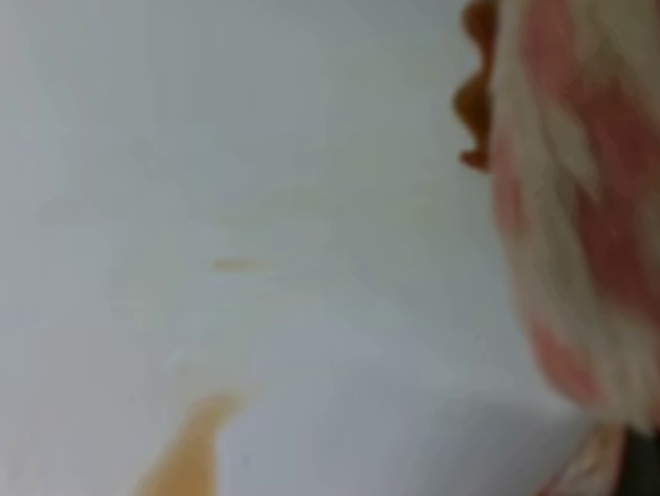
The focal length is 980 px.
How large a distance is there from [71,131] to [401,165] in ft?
0.17

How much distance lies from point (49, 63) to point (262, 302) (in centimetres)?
4.9

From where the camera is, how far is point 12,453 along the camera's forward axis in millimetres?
162

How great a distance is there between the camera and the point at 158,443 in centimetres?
15.0

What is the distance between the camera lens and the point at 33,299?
0.16m

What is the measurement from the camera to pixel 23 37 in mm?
150

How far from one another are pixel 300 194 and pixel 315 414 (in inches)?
1.33

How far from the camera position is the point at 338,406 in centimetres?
14.9

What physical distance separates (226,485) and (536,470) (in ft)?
0.15

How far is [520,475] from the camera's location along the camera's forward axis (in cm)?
14.5

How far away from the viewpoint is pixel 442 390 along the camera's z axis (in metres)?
0.14

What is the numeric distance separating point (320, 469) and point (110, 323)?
0.131ft

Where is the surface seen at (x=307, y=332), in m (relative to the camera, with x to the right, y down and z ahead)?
(-0.003, 0.013, 0.148)

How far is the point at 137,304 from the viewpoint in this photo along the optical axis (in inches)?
6.04

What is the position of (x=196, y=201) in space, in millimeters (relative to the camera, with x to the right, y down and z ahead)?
(-20, -7, 149)

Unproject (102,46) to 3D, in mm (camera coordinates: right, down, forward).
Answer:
(-35, -31, 148)

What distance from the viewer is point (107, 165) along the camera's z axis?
15.1 cm
